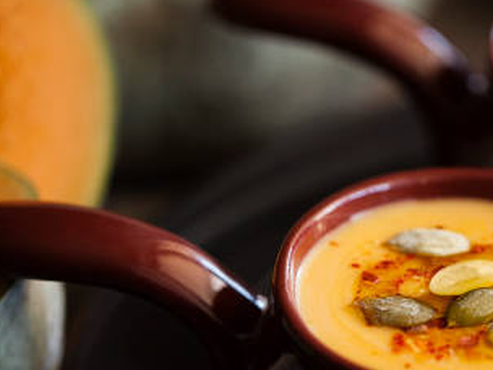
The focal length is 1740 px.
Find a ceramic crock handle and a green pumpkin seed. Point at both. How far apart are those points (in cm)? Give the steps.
Ceramic crock handle: pixel (109, 262), depth ≈ 43.3 cm
Green pumpkin seed: pixel (430, 242), depth ≈ 43.6 cm
Difference in the image plane ≈ 8.0 cm
Depth difference = 43.6 − 43.3 = 0.3 cm
Straight-line distance = √(difference in the image plane² + depth difference²) = √(8.0² + 0.3²) = 8.0 cm
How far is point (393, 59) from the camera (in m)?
0.550
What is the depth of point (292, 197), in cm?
58.8
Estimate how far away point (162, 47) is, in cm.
63.5
